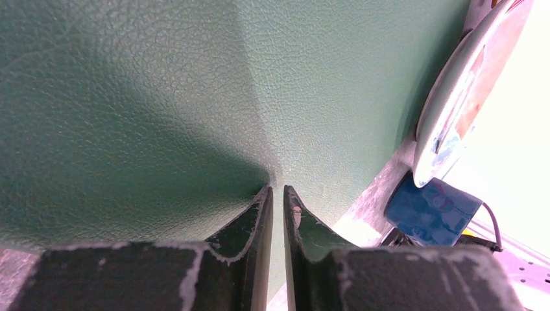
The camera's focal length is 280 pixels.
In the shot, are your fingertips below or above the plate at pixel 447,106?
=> below
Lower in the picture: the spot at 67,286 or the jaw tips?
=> the spot at 67,286
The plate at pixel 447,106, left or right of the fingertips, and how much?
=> 0.154 m right
